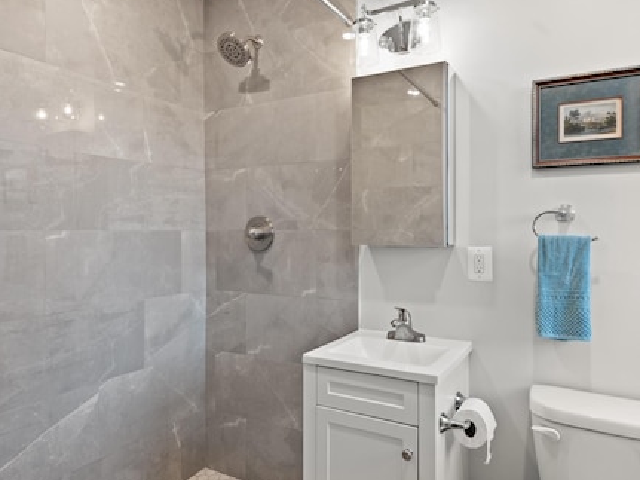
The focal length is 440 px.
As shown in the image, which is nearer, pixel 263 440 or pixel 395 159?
pixel 395 159

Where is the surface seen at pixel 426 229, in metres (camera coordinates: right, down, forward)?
(0.43, -0.04, 1.72)

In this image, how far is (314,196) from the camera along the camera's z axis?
2.10 m

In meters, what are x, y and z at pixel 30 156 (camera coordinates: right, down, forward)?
(-1.09, -0.32, 1.75)

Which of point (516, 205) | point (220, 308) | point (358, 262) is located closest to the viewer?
point (516, 205)

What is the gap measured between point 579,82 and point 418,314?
107 centimetres

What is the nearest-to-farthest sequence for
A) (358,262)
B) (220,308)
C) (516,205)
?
(516,205) → (358,262) → (220,308)

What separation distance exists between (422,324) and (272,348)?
0.81 m

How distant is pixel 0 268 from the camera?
65.9 inches

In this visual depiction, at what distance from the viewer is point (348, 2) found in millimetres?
1988

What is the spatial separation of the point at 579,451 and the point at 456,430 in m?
0.38

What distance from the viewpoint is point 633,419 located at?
1.27 metres

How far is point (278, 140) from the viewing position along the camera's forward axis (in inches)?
86.7

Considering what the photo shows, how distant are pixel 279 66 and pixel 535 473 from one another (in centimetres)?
210

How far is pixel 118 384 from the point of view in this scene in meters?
2.06

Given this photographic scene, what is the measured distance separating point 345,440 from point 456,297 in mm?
692

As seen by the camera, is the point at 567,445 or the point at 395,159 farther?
the point at 395,159

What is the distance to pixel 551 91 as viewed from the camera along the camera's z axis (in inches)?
60.1

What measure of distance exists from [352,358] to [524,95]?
3.82 feet

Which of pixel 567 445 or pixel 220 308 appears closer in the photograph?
pixel 567 445

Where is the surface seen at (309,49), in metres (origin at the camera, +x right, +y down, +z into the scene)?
(-0.04, -0.91, 2.10)

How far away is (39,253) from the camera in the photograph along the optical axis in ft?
5.85

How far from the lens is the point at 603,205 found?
1.46m
